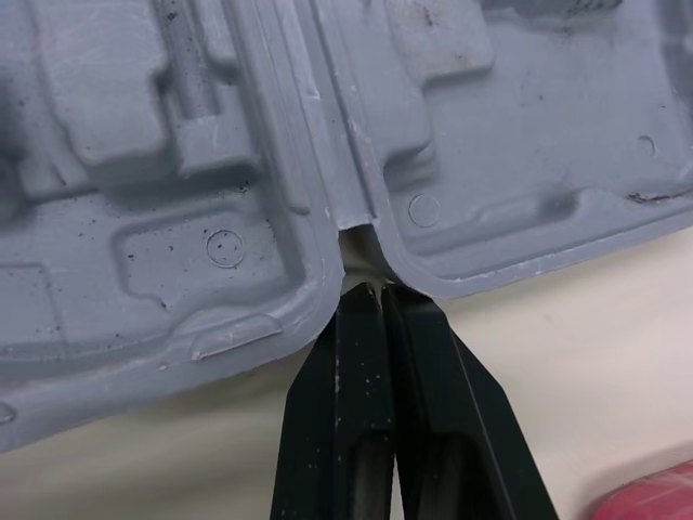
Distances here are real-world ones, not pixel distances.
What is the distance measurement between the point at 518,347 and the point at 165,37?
0.104 m

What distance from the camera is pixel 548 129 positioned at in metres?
0.112

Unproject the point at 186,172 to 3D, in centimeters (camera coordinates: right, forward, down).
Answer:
(-3.1, 8.3, -1.9)

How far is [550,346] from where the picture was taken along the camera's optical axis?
11.1 cm

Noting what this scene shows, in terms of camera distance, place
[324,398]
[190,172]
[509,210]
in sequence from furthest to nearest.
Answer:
[509,210] > [190,172] > [324,398]

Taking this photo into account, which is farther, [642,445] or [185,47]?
[642,445]

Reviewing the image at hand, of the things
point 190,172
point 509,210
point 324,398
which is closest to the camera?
point 324,398

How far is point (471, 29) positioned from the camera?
0.322 ft

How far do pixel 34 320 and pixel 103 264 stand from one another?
0.60 inches

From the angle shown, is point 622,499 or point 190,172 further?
point 622,499

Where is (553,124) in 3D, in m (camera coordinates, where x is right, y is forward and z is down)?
(0.056, 0.112, -0.038)

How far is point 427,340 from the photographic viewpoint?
2.70 inches

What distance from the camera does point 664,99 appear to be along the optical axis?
0.122m

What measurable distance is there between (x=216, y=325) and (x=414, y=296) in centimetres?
3.7

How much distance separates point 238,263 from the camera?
90 mm

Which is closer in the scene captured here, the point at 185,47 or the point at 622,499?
the point at 185,47

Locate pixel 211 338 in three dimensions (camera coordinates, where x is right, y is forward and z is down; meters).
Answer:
(-0.023, 0.073, 0.012)

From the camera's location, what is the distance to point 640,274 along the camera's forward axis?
120mm

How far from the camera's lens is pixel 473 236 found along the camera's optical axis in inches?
3.91

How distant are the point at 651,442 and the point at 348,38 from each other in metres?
0.138

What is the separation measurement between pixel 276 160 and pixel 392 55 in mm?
34

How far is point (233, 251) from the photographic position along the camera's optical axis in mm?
90
